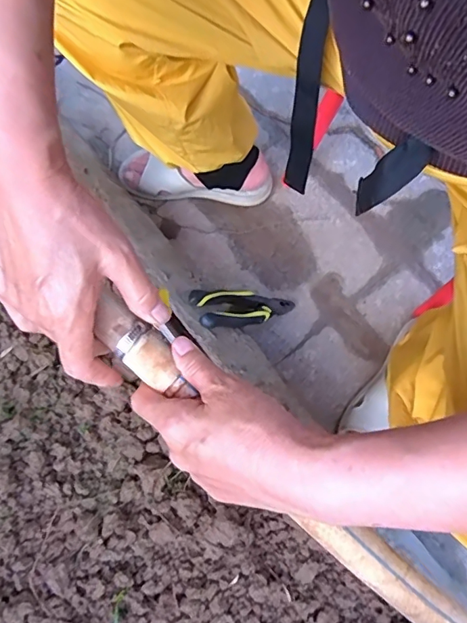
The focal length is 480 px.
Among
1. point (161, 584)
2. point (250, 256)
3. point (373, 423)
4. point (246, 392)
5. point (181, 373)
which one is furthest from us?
point (250, 256)

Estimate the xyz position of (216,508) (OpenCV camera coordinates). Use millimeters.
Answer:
(-19, 217, 538)

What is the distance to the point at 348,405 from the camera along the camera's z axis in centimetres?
71.3

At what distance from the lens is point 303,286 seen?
76.9 cm

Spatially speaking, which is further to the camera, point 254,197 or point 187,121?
point 254,197

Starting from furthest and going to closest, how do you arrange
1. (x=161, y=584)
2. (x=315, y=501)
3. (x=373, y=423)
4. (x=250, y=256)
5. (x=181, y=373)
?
(x=250, y=256)
(x=373, y=423)
(x=161, y=584)
(x=181, y=373)
(x=315, y=501)

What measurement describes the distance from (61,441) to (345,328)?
436 mm

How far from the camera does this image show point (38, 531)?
1.729ft

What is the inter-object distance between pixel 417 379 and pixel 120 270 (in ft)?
0.864

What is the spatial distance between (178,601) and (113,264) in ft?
1.322

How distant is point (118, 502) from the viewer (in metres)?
0.534

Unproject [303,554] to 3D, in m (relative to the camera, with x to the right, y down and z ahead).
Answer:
(0.078, 0.271, 0.542)

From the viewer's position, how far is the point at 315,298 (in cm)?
76.5

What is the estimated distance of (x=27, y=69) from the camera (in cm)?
25.3

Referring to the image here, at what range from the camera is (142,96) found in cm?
50.7

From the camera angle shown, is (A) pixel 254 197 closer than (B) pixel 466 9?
No

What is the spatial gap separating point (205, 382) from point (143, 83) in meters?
0.373

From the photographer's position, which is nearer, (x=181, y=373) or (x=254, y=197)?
(x=181, y=373)

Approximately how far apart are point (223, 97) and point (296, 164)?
113 millimetres

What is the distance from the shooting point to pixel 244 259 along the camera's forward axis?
784 mm

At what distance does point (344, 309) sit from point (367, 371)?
10.3 cm

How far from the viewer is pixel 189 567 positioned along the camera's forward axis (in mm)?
529

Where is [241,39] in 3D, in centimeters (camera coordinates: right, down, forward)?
(0.8, -24.6, 43.6)
